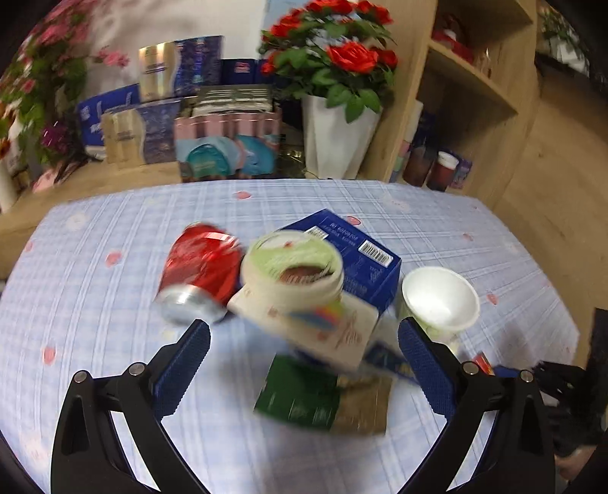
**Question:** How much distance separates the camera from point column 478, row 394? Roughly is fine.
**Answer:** Approx. 5 cm

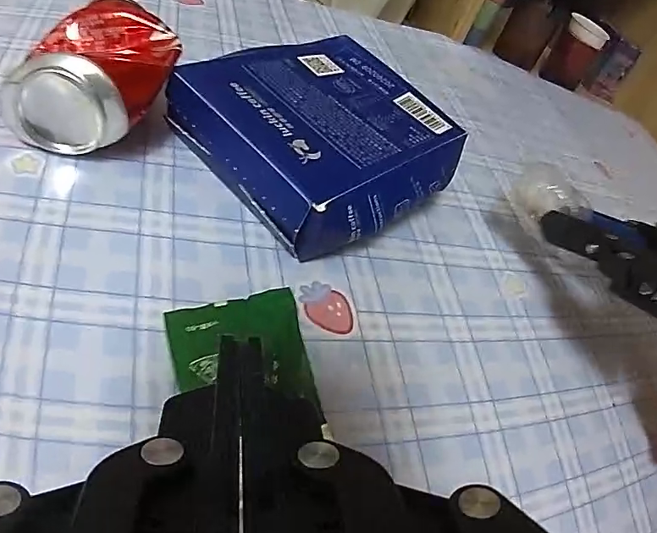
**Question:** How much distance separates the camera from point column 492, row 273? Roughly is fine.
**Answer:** Approx. 31 cm

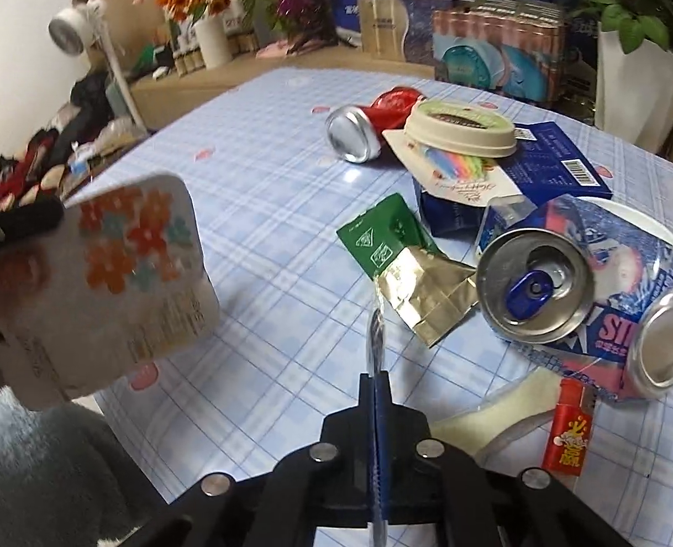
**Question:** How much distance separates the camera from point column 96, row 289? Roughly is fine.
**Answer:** Approx. 16 cm

